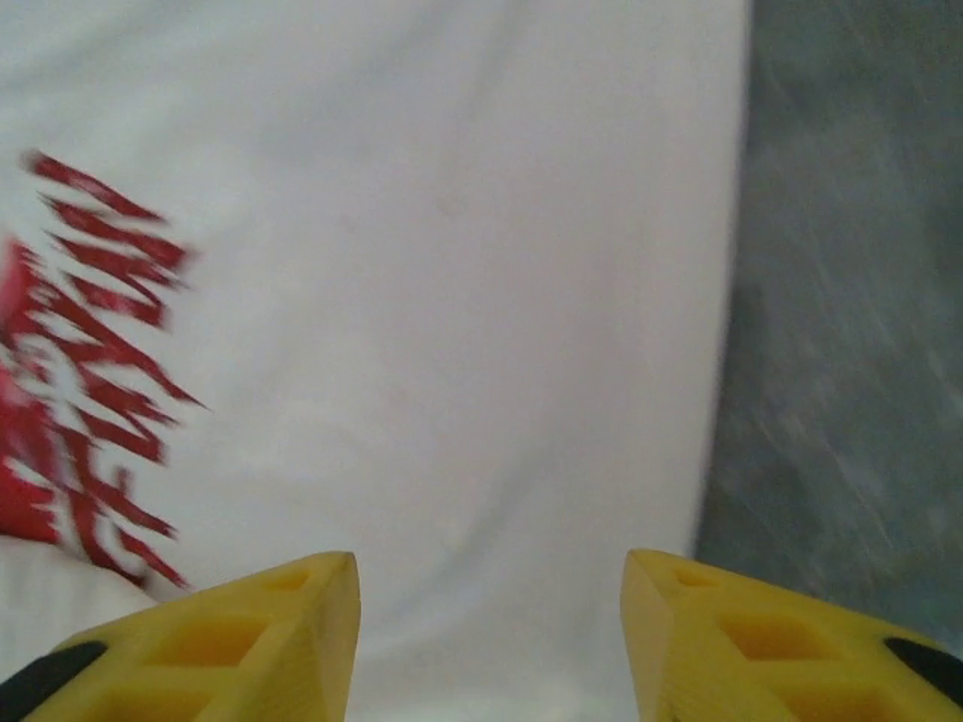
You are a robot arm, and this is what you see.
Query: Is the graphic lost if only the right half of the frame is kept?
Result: yes
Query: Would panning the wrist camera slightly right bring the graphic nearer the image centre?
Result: no
